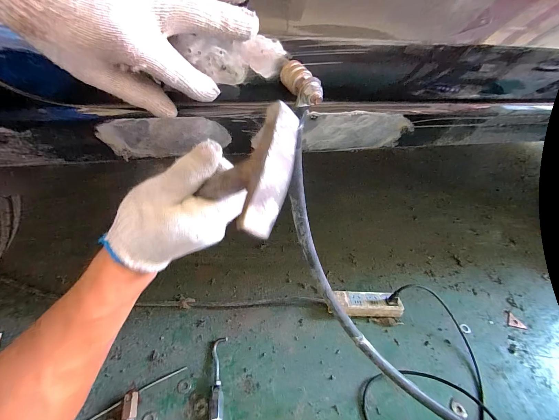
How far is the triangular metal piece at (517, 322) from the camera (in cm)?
62.4
